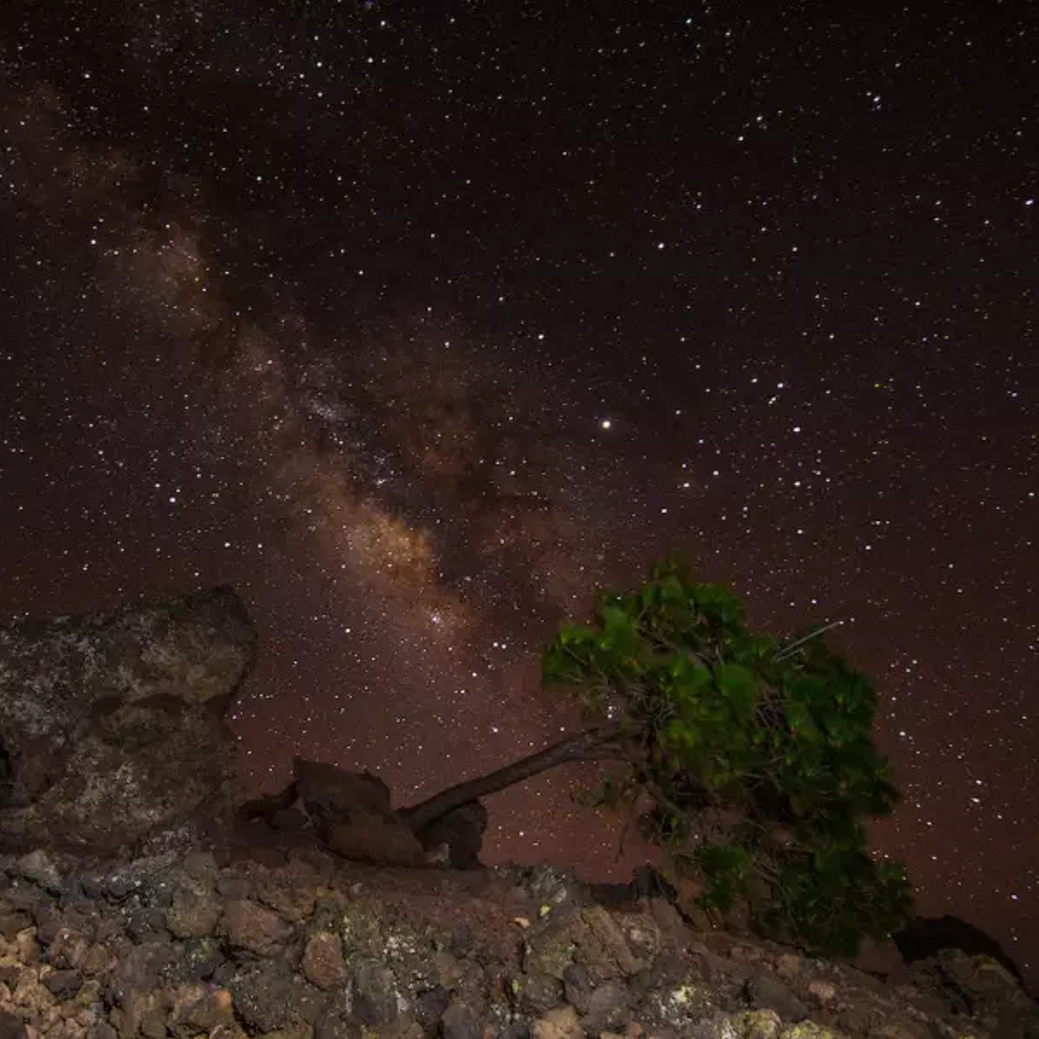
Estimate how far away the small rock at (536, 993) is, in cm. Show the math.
Edges: (511, 992), (563, 992)
Real size ~ 35.0 cm
Size in the image = 563 - 511 = 52 px
Focal length ~ 780 px
Distance from the camera = focal length * real size / size in the image = 780 * 35.0 / 52 = 525.0 cm
